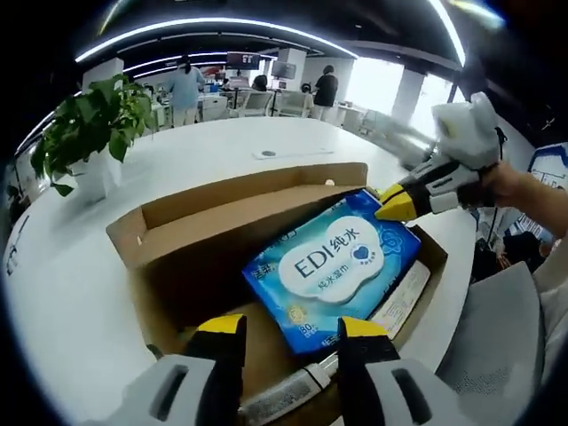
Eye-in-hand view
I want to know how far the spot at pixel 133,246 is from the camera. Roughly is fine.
approximately 13 centimeters
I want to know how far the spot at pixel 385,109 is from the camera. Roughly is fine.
approximately 331 centimeters
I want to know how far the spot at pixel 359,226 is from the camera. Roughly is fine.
approximately 19 centimeters
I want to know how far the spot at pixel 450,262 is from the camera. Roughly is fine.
approximately 30 centimeters
